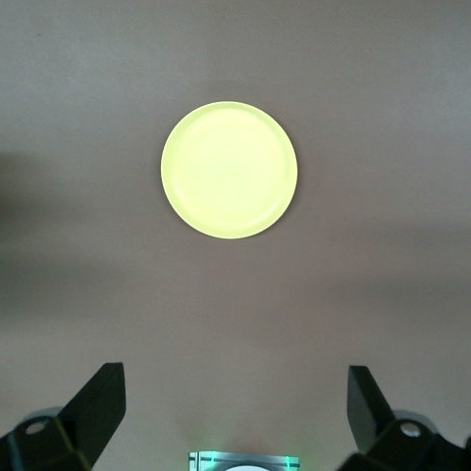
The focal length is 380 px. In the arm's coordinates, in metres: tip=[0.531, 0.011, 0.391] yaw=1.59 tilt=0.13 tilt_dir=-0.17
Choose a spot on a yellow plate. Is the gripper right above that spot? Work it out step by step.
Yellow plate: pixel (229, 166)
Going straight down, the gripper lands at: (261, 214)
Gap right in the picture ≈ -0.044 m
Gap up in the picture ≈ 0.067 m
Picture right, in the arm's axes = (cos(yaw), sin(yaw)) = (cos(1.59), sin(1.59)) = (-0.019, 1.000)
Picture up, in the arm's axes = (-sin(yaw), cos(yaw)) = (-1.000, -0.019)
Move = gap right · picture right + gap up · picture up = -0.044 · (-0.019, 1.000) + 0.067 · (-1.000, -0.019) = (-0.066, -0.045) m
Goal = tip + move = (0.531, 0.011) + (-0.066, -0.045) = (0.465, -0.034) m
Distance to move = √((-0.066)² + (-0.045)²) = 0.080 m
Lined up (within 0.02 m)? 0.080 ≥ 0.02, so no
